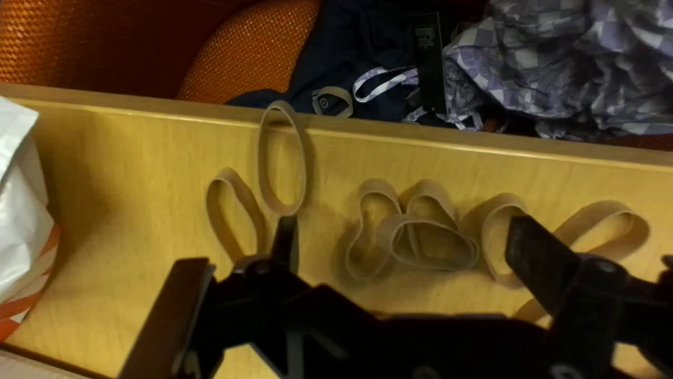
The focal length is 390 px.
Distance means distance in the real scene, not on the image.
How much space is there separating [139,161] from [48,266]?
0.067 metres

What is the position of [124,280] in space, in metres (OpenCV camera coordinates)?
(-0.126, 0.054, 0.230)

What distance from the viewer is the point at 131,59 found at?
372 millimetres

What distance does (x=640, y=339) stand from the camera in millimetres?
104

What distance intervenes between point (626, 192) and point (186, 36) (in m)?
0.428

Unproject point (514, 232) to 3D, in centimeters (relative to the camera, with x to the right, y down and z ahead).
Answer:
(7.0, 1.7, 15.2)

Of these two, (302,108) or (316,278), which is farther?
(302,108)

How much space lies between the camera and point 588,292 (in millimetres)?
92

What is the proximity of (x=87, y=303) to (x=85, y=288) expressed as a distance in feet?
0.039

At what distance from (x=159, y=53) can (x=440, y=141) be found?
0.346m

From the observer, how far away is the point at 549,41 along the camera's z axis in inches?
10.45

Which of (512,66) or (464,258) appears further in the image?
(512,66)

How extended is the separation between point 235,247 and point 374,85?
268 millimetres

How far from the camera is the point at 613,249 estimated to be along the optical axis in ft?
0.635

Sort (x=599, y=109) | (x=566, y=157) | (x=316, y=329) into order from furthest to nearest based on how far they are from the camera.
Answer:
(x=599, y=109) > (x=566, y=157) > (x=316, y=329)

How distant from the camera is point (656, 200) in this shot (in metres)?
0.186

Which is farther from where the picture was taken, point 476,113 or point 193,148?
point 476,113

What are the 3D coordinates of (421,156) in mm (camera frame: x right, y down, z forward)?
(41, -16, 185)

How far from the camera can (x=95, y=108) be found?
0.616 ft

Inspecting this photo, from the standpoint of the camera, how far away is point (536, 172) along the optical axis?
18.4cm

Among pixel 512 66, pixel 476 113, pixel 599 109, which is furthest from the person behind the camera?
pixel 476 113

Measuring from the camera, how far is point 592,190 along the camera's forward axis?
185mm

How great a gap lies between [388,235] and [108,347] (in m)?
0.204
